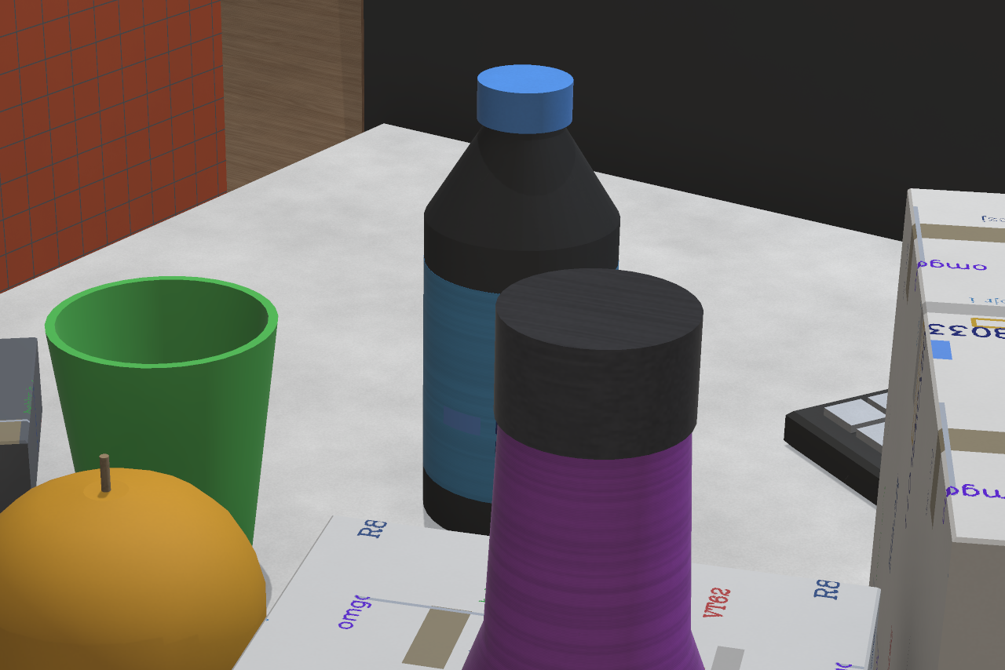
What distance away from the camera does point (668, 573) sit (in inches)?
12.92

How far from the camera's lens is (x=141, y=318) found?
71.2 cm

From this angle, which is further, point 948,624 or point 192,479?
point 192,479

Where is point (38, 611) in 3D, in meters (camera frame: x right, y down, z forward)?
(-0.119, 0.071, 0.571)

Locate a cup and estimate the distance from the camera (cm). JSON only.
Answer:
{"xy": [169, 402], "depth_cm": 65.6}

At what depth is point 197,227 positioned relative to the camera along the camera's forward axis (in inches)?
38.76

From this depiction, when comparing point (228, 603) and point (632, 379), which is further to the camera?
point (228, 603)

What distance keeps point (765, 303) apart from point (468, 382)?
0.794ft

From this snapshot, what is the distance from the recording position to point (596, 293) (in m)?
0.327

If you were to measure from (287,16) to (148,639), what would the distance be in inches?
120.40

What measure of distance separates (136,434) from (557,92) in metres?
0.165

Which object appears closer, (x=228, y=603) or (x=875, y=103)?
(x=228, y=603)

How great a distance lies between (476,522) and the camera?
72.8 centimetres

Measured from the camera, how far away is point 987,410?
1.616 ft

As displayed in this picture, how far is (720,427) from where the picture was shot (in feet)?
2.661

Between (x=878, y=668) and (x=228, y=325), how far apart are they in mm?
233

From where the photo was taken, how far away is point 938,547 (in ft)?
1.530

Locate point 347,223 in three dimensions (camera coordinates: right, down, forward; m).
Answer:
(-0.069, -0.049, 0.992)
